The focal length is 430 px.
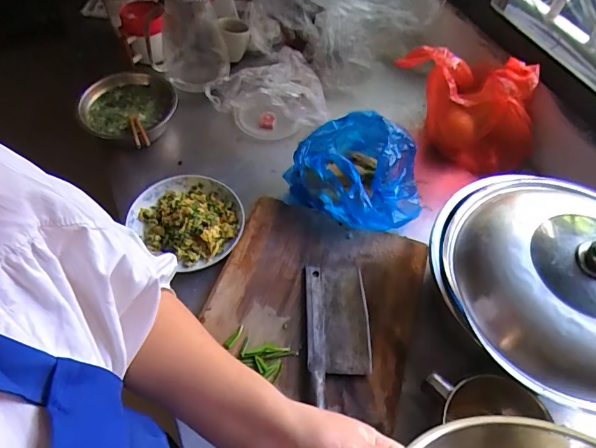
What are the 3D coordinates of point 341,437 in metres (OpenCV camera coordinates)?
(0.032, 0.157, 0.314)

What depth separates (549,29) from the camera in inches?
35.61

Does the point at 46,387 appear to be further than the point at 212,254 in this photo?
No

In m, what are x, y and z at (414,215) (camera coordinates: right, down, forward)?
(0.207, -0.015, 0.755)

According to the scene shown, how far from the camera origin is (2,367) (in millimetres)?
203

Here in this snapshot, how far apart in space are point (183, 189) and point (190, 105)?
0.843 feet

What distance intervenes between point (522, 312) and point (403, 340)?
0.552 feet

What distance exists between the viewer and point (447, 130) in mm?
871

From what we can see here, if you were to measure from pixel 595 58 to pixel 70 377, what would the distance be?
40.31 inches

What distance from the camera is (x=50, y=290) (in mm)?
242

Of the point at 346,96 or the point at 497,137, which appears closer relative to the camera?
the point at 497,137

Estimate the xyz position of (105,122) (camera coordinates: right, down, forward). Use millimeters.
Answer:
(-384, -202, 848)

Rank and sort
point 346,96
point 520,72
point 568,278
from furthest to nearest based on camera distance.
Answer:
point 346,96
point 520,72
point 568,278

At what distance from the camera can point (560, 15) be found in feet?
3.074

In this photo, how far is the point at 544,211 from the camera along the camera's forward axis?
60.3 cm

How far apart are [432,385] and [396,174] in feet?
1.078

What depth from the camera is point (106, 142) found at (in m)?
0.833

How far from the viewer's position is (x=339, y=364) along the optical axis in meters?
0.611

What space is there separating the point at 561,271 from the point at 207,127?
705 millimetres

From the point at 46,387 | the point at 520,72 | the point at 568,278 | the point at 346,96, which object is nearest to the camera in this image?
the point at 46,387

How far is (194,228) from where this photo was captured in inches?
27.89

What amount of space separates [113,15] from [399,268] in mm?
850

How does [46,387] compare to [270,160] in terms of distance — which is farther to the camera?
[270,160]
